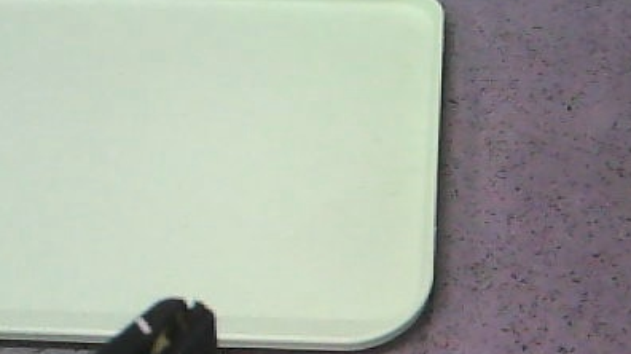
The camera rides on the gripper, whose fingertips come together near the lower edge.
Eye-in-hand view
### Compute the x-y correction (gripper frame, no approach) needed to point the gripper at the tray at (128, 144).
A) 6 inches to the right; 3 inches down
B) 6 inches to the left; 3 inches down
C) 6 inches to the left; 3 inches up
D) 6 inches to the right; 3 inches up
B

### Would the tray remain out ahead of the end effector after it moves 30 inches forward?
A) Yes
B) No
B

